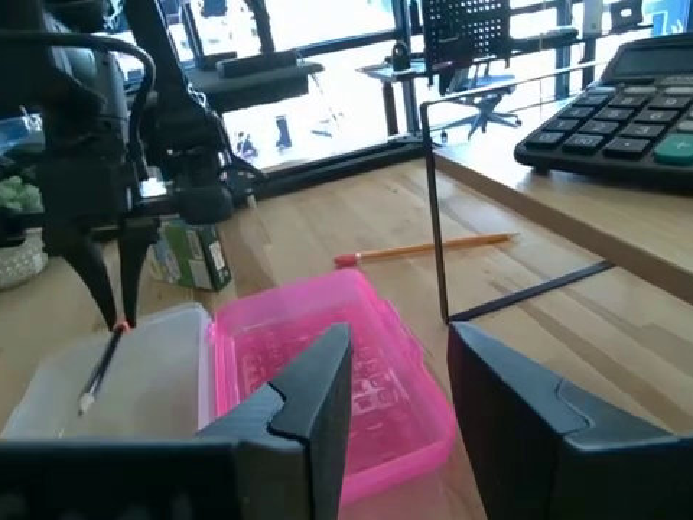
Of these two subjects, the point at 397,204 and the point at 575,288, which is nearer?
the point at 575,288

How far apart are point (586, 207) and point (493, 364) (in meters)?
0.157

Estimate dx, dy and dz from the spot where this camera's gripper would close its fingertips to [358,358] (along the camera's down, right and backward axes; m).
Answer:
(0.057, -0.005, -0.253)

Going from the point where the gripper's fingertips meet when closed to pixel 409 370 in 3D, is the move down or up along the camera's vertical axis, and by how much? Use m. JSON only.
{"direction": "down", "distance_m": 0.059}

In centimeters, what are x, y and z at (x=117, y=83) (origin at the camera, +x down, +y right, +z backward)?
(-11.8, -15.2, -31.6)

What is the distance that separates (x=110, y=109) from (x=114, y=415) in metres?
0.220

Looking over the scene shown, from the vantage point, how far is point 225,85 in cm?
106.2

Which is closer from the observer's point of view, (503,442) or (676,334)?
(503,442)

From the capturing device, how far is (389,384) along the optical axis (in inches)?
13.03

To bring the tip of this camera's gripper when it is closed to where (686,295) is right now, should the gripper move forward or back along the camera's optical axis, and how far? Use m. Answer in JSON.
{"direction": "forward", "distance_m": 0.046}

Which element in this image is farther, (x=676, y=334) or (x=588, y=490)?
(x=676, y=334)

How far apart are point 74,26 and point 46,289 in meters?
0.400

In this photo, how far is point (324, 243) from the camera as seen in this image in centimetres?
56.5

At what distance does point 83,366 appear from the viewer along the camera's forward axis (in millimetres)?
393

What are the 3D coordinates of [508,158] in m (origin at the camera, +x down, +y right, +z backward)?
(-0.060, 0.096, -0.273)

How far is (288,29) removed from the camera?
340.0 centimetres

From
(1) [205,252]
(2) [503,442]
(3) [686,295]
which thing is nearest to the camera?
(2) [503,442]

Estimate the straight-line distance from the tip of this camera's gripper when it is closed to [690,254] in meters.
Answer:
0.121

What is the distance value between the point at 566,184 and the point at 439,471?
17.3 cm

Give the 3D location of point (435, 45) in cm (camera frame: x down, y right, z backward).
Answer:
(-108.0, 44.9, -234.5)

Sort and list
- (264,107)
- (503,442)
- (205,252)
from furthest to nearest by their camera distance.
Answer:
(264,107) > (205,252) > (503,442)

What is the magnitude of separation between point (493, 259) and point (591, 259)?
0.292 ft

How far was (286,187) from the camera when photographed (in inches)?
29.82

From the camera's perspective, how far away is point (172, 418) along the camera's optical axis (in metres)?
0.338

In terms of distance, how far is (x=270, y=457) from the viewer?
43 mm

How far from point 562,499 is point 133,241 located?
35.1cm

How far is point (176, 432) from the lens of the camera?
0.324m
